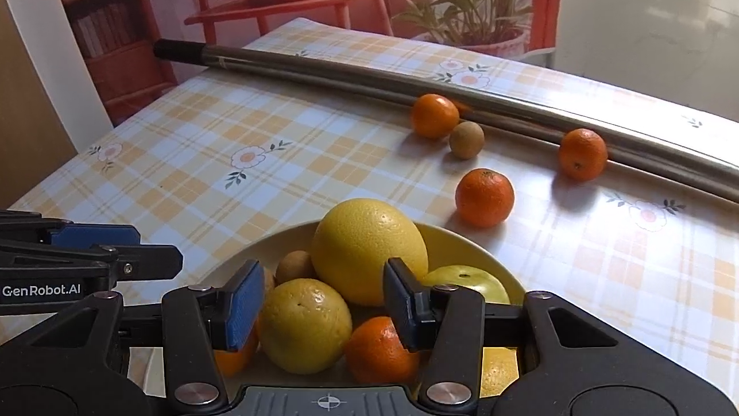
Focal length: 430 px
Taking x as the pixel column, increasing rightward, which object would argmax over x return: the tangerine at (434, 114) or the big yellow fruit at (303, 322)?
a: the big yellow fruit
b: the tangerine
b
In image pixels, stepping by dx = x of the big yellow fruit at (303, 322) minus x of the orange at (485, 197) moves you which way, right or left?
a: left
b: right
a
Cutting the print down the middle and keeping only the left piece, would you still have most of the orange at (485, 197)?
a: no
b: yes
a
